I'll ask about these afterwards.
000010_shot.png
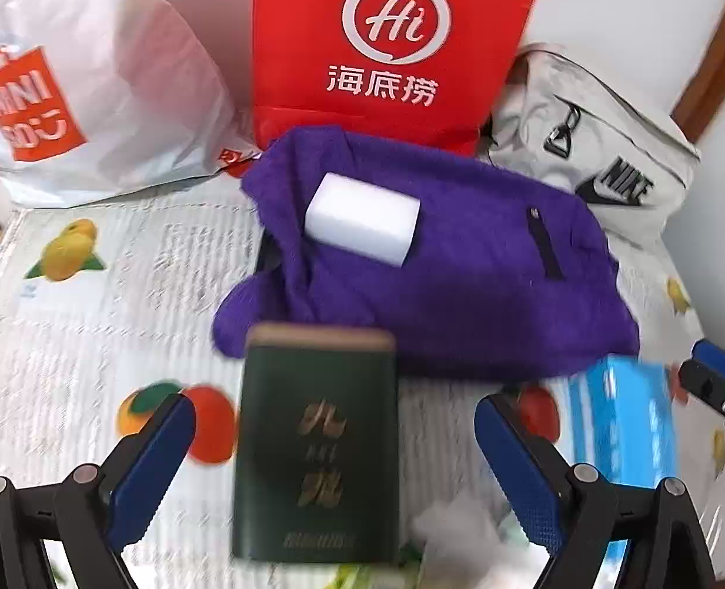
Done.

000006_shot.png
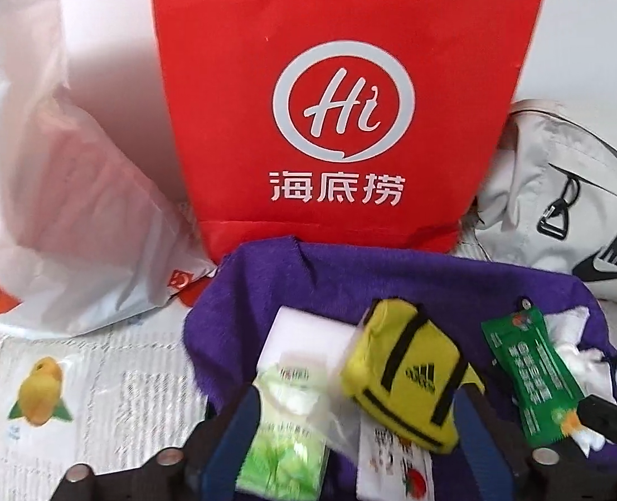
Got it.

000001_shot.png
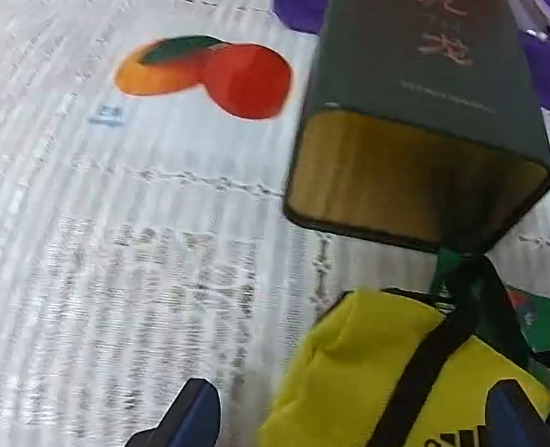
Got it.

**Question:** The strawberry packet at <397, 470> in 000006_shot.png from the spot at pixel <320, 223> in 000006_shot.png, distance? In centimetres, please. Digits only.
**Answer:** 18.7

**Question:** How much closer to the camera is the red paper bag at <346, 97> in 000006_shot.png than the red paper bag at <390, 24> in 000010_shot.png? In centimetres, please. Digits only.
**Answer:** 3.5

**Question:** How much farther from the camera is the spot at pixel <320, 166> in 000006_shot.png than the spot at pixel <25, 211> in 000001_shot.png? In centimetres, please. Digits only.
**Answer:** 6.8

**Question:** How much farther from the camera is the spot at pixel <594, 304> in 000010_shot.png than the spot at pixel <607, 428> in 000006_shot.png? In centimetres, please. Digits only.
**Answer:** 20.8

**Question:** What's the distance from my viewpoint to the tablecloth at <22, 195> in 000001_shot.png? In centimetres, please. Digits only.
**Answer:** 16.7

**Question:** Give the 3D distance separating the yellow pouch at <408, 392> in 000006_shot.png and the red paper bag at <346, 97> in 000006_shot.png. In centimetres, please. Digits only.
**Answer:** 18.6

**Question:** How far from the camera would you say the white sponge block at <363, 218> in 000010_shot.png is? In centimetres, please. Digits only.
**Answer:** 26.2

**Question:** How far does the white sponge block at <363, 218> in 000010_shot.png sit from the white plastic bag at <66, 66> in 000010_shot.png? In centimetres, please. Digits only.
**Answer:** 23.7

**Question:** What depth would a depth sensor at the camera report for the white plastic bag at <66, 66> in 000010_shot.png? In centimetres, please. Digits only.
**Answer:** 12.9

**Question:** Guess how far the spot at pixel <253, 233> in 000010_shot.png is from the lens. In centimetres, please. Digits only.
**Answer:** 28.2

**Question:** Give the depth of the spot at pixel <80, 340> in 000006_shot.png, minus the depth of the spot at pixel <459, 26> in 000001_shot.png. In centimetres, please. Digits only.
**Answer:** 10.6

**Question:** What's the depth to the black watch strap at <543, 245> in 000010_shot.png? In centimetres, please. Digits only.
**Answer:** 34.5

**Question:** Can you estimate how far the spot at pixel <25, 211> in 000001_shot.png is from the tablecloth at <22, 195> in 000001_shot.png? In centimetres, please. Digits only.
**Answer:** 0.8

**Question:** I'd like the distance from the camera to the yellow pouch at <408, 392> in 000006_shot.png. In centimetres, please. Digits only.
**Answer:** 19.4

